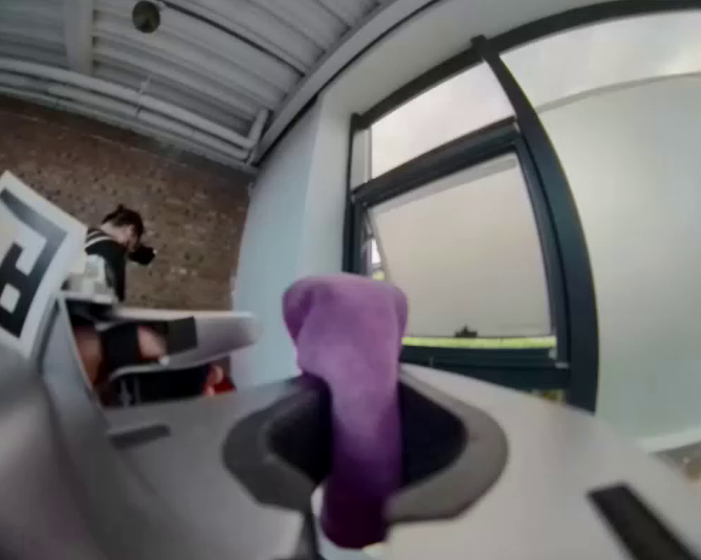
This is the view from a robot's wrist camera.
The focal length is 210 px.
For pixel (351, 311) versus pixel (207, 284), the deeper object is pixel (207, 284).
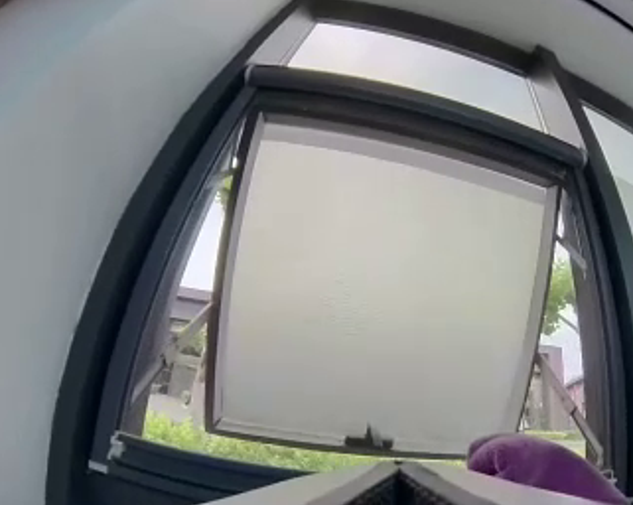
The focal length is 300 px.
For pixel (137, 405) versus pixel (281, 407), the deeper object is pixel (281, 407).
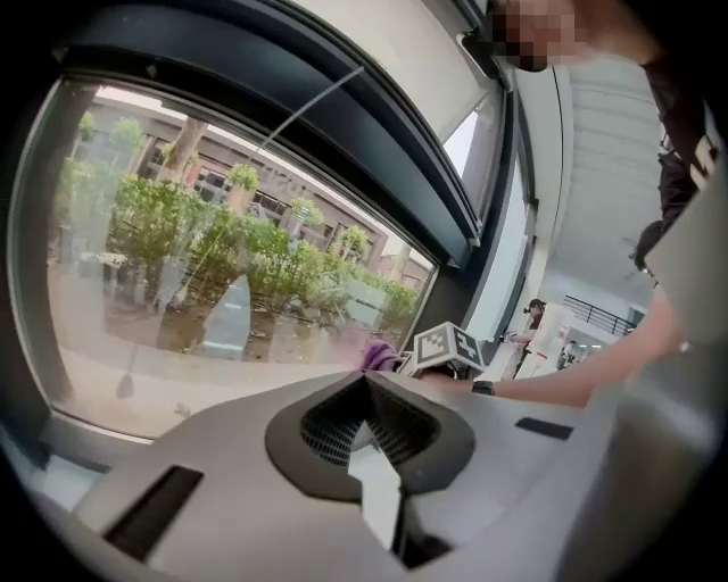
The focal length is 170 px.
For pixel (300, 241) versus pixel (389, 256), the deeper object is pixel (389, 256).
